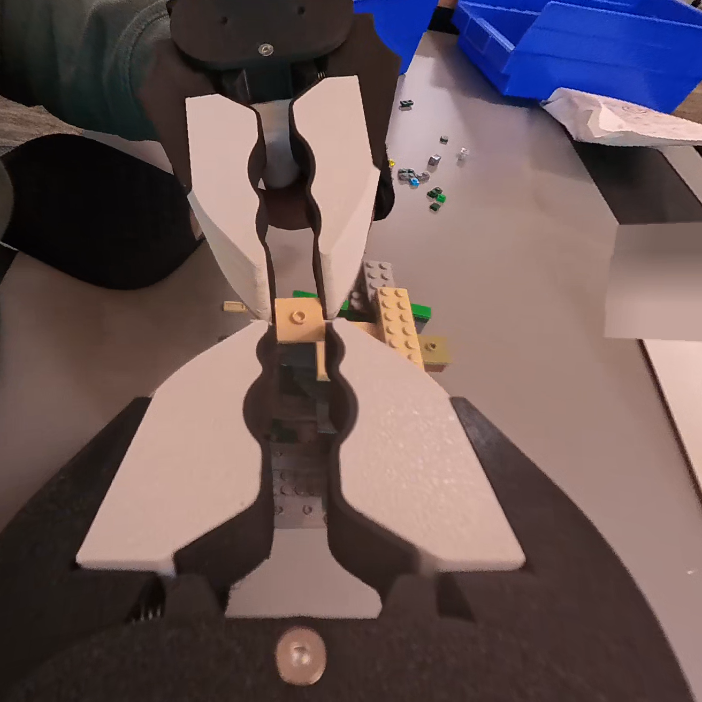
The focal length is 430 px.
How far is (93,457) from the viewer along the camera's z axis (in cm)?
7.5

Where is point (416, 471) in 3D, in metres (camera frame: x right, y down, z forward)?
(0.011, 0.022, 0.079)

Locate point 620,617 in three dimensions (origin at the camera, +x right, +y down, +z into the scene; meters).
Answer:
(0.035, 0.035, 0.061)

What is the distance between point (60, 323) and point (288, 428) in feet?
0.560

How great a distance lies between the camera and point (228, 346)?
10.9 centimetres

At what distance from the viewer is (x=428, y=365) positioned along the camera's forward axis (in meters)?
0.216

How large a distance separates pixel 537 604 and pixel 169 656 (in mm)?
48

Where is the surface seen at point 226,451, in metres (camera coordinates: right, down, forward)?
(-0.024, 0.019, 0.079)

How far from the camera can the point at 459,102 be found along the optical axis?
591 millimetres

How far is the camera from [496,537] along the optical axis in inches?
2.73

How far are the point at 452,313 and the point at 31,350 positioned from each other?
12.20 inches

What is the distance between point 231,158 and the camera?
153 millimetres

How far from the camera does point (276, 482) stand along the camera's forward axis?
24.9 centimetres

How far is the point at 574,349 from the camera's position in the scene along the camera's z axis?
1.230ft

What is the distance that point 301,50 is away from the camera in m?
0.162
